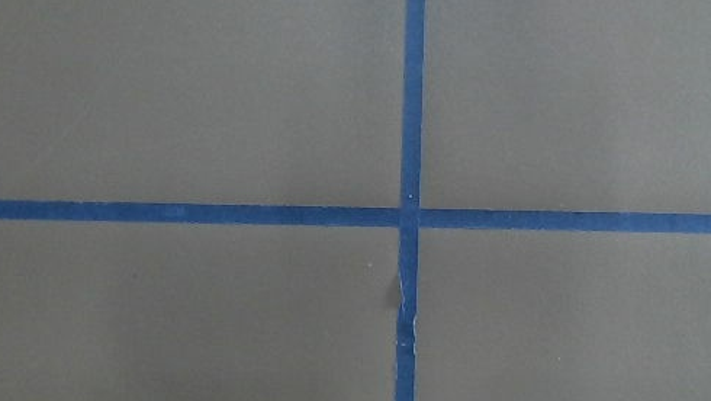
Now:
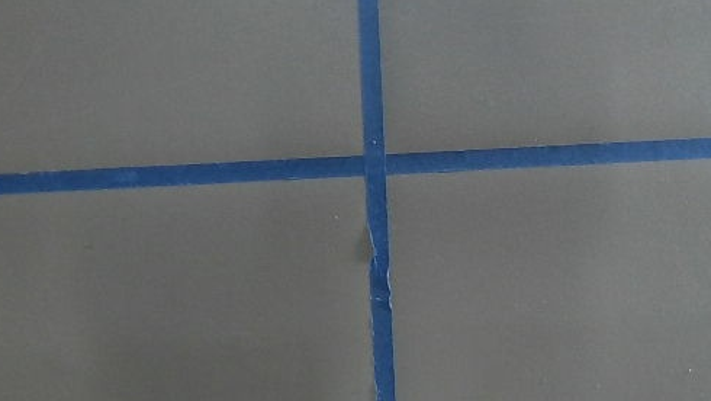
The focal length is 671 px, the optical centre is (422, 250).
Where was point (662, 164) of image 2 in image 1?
[678, 236]
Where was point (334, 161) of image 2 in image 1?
[371, 212]
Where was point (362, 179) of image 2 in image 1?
[396, 230]
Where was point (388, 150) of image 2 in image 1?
[422, 204]
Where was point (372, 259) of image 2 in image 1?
[400, 306]
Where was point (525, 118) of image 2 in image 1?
[553, 184]
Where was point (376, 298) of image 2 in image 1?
[401, 343]
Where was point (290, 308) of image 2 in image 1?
[320, 347]
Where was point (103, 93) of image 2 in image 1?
[161, 133]
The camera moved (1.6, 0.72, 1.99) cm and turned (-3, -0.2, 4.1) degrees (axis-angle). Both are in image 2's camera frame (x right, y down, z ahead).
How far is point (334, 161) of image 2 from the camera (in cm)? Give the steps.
In image 1: (371, 212)
Lens distortion: small
Without the rotation = (371, 212) rotated by (3, 0.2, -4.1) degrees = (369, 180)
Parallax in x = 369 - 334 = 35 px
Pixels from centre = 369 - 422 = -53 px
Depth = (focal length * move right - pixels from centre * move ahead) / parallax = (671 * 1.6 - (-53) * 1.99) / 35 = (1073.6 - (-105.47)) / 35 = 1179.07 / 35 = 33.7 cm
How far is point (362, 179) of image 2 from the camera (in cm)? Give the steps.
In image 1: (396, 230)
Lens distortion: small
Without the rotation = (396, 230) rotated by (3, 0.2, -4.1) degrees = (396, 197)
Parallax in x = 396 - 362 = 34 px
Pixels from centre = 396 - 422 = -26 px
Depth = (focal length * move right - pixels from centre * move ahead) / parallax = (671 * 1.6 - (-26) * 1.99) / 34 = (1073.6 - (-51.74)) / 34 = 1125.34 / 34 = 33.1 cm
